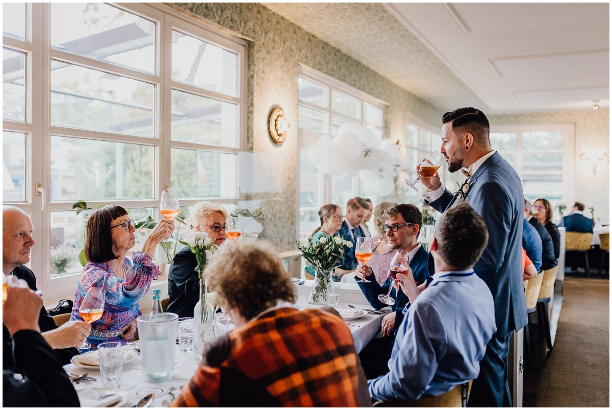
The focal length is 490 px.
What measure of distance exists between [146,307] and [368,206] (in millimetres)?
2144

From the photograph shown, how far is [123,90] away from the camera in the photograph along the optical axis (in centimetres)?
365

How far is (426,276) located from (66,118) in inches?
97.9

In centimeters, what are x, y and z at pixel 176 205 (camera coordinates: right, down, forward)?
(-71, 0, 270)

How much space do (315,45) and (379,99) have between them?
2.16m

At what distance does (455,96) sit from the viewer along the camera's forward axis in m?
9.30

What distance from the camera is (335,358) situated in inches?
48.4

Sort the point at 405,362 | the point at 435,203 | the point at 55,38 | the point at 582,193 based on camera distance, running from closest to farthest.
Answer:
the point at 405,362 < the point at 435,203 < the point at 55,38 < the point at 582,193

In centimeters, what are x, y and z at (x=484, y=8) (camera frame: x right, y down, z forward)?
(143, -157, 394)

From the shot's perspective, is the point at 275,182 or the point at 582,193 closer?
the point at 275,182

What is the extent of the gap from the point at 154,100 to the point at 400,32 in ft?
9.96

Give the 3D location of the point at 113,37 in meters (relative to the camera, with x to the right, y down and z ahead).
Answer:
(-1.38, -1.20, 3.54)

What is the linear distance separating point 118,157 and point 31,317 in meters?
2.49

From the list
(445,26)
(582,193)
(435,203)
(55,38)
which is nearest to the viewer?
(435,203)

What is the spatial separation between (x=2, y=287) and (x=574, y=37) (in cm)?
513

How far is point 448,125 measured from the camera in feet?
7.76

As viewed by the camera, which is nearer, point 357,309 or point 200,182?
point 357,309

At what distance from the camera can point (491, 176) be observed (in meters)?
2.14

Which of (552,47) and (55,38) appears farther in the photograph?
(552,47)

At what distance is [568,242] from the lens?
7918 mm

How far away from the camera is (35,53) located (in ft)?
9.76

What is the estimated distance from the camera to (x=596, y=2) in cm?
374

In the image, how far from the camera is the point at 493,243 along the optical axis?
2.04m
